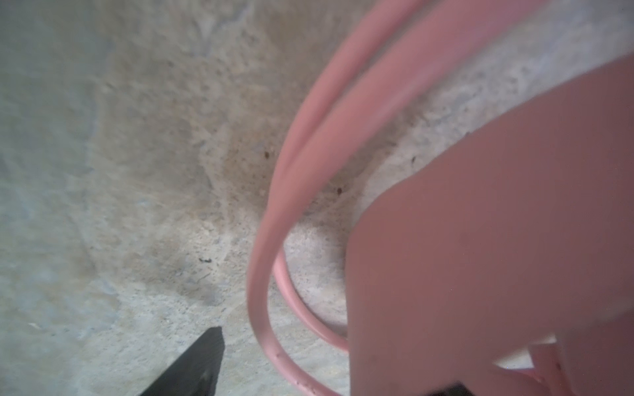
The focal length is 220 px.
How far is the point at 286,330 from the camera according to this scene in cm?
12.1

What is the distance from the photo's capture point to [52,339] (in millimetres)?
109

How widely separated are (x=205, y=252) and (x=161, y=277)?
2.4 cm

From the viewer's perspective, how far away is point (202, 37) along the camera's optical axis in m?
0.053

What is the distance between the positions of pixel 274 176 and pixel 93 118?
0.050 m

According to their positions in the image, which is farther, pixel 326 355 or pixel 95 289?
pixel 326 355

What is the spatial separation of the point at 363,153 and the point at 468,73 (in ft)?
0.110

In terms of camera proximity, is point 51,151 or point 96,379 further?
point 96,379

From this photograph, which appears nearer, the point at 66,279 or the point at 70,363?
the point at 66,279

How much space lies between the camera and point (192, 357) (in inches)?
3.18

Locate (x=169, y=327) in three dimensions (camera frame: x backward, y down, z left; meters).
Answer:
(-0.111, 0.055, 0.068)

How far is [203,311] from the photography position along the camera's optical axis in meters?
0.107

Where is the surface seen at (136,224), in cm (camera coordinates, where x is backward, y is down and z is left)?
(-7.8, 0.4, 6.0)

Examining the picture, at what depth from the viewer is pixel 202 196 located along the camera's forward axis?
2.94 inches

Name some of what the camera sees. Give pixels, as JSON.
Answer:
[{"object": "headband", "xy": [480, 240]}]

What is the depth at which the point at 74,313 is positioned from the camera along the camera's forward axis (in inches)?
3.95

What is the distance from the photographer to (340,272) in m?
0.099
